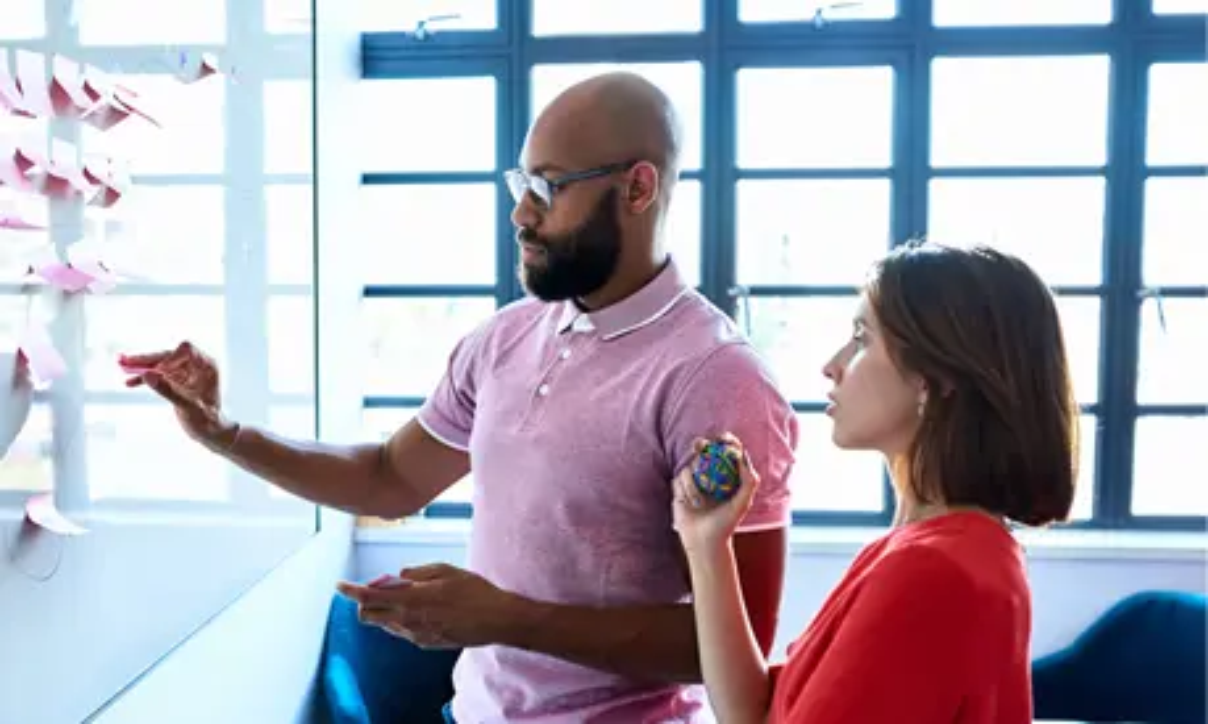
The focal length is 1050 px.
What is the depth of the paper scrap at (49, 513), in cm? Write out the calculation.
Edge pixels: (33, 496), (73, 535)
True span ≈ 7.3 cm
Span in pixels = √((73 − 33)² + (535 − 496)²) = 56 px
Depth = focal length × true span ÷ span in pixels = 1050 × 7.3 ÷ 56 = 136.9 cm
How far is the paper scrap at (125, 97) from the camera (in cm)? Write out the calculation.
Edge pixels: (82, 79), (161, 125)
True span ≈ 12.8 cm
Span in pixels = √((161 − 82)² + (125 − 79)²) = 91 px
Depth = focal length × true span ÷ span in pixels = 1050 × 12.8 ÷ 91 = 147.7 cm
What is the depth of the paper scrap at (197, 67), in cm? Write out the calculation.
Edge pixels: (175, 72), (220, 72)
True span ≈ 7.8 cm
Span in pixels = 220 − 175 = 45 px
Depth = focal length × true span ÷ span in pixels = 1050 × 7.8 ÷ 45 = 182.0 cm
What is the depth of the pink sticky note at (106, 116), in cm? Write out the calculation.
Edge pixels: (83, 119), (130, 114)
True span ≈ 6.6 cm
Span in pixels = √((130 − 83)² + (119 − 114)²) = 47 px
Depth = focal length × true span ÷ span in pixels = 1050 × 6.6 ÷ 47 = 147.4 cm
